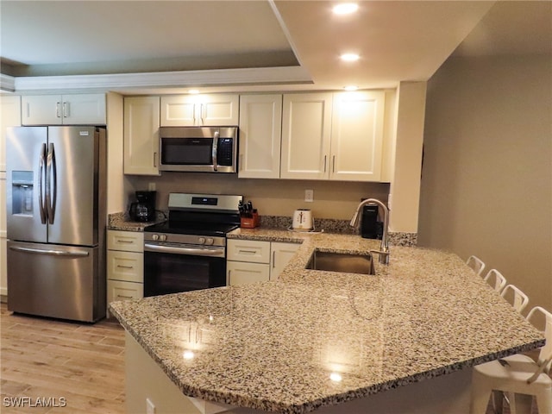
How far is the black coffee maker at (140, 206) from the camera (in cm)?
377.0
